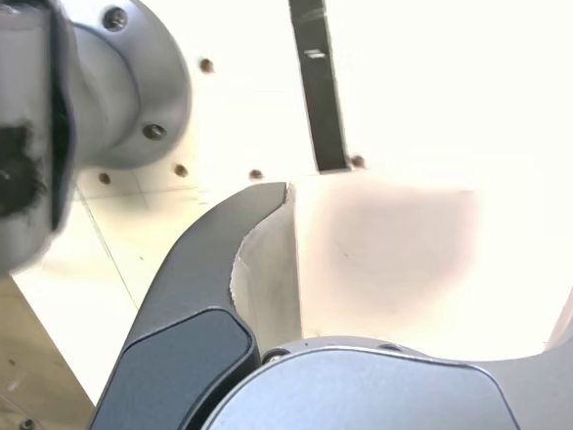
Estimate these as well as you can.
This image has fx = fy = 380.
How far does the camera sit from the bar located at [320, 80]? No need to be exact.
215 mm
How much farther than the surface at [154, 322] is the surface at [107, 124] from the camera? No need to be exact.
121 mm
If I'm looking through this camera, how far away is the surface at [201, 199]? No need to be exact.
266 mm
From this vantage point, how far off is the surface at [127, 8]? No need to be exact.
201 mm
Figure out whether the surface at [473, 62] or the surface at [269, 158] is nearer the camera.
The surface at [473, 62]
